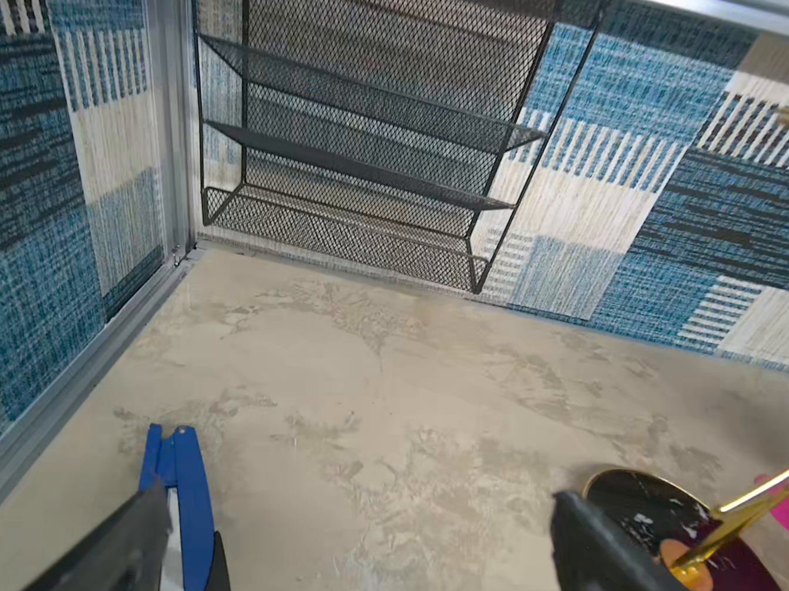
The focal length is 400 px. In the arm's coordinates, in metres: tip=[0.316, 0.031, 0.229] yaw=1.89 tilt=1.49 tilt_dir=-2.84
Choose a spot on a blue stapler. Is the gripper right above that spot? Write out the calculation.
Blue stapler: pixel (182, 513)
Where the gripper would land: below the image
Gap right in the image ≈ -0.081 m
Gap up in the image ≈ 0.098 m
Image right, in the arm's axes = (cos(yaw), sin(yaw)) = (cos(1.89), sin(1.89)) = (-0.314, 0.949)
Image up, in the arm's axes = (-sin(yaw), cos(yaw)) = (-0.949, -0.314)
Move = gap right × image right + gap up × image up = -0.081 × (-0.314, 0.949) + 0.098 × (-0.949, -0.314) = (-0.068, -0.108) m
Target = tip + move = (0.316, 0.031) + (-0.068, -0.108) = (0.248, -0.077) m
Distance to move = √((-0.068)² + (-0.108)²) = 0.128 m
Lined up (within 0.02 m)? 0.128 ≥ 0.02, so no
